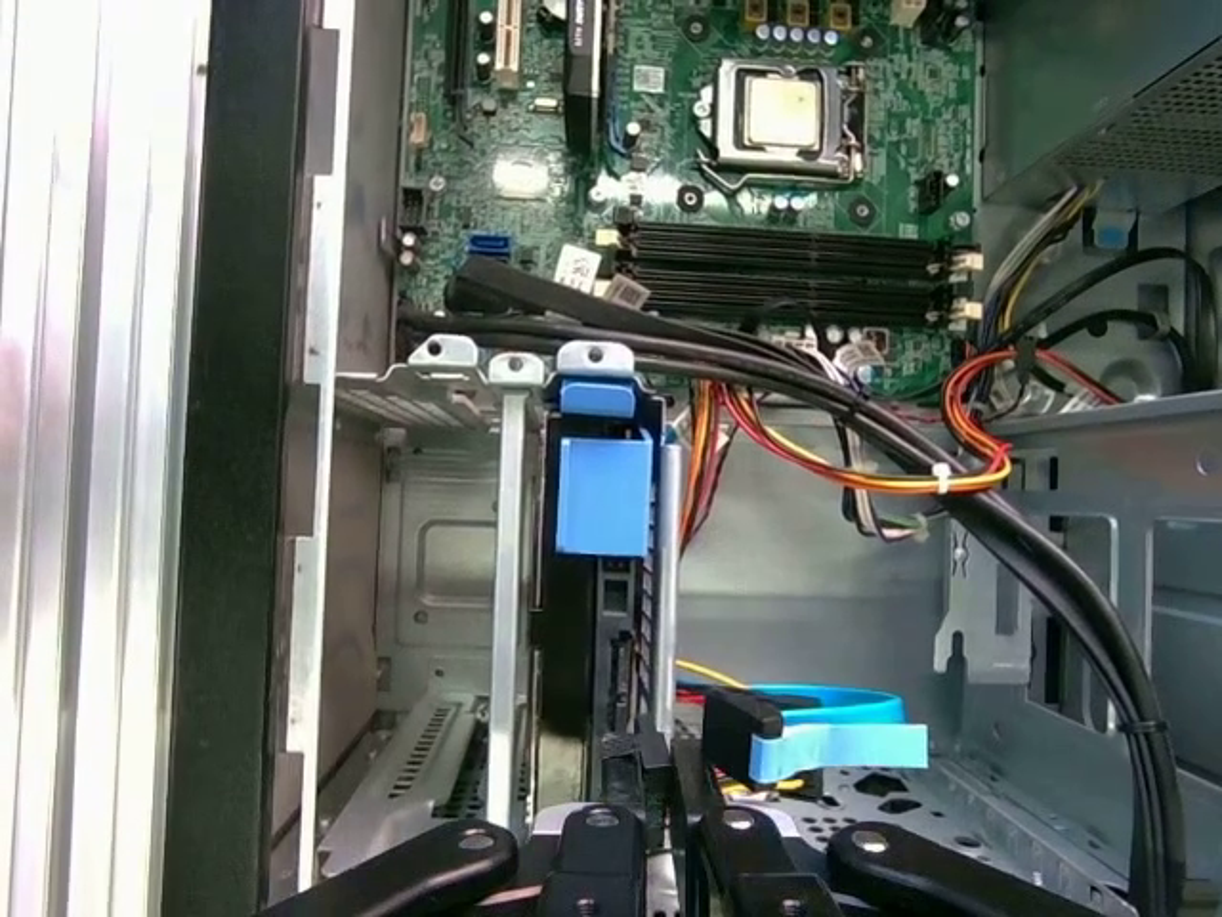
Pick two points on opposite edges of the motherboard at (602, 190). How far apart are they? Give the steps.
Actual span: about 24.3 cm
Edges: (403, 187), (972, 198)
Span in the image = sqrt((972 - 403)^2 + (198 - 187)^2) = 569 px
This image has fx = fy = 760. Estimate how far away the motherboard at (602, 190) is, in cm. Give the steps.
Depth = focal length * actual span / span in the image = 760 * 24.3 / 569 = 32.5 cm
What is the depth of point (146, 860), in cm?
31.1
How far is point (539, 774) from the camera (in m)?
0.172
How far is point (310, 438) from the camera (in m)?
0.157
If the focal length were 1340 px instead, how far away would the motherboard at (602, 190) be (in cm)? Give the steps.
Depth = focal length * actual span / span in the image = 1340 * 24.3 / 569 = 57.2 cm
